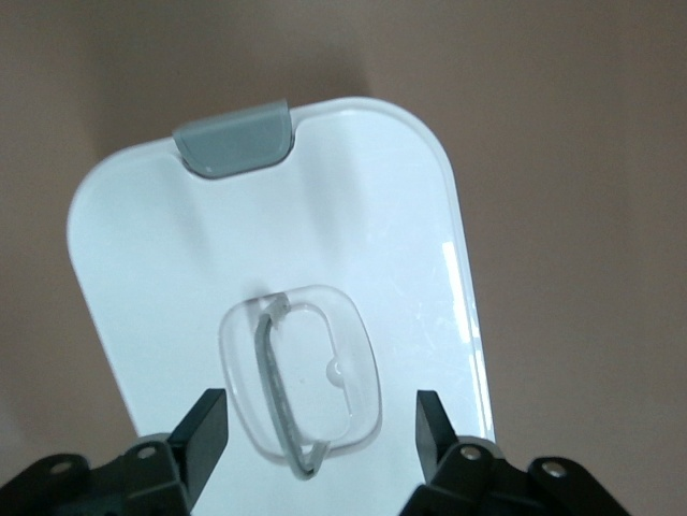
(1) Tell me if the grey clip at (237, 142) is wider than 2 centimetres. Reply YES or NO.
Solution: YES
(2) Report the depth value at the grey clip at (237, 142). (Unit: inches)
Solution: It's 9.0 inches away.
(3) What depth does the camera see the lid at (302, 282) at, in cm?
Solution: Close to 25.8 centimetres.
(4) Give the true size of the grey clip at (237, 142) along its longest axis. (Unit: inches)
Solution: Around 2.4 inches long.
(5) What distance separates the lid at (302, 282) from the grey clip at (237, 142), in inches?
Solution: Somewhere around 3.5 inches.
